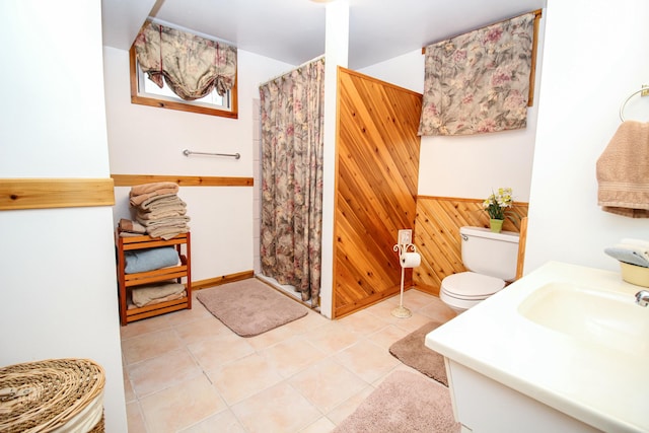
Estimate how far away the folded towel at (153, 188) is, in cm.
221.3
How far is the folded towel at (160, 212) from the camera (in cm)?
227.0
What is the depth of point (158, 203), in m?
2.24
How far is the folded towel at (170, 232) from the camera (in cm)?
227.5
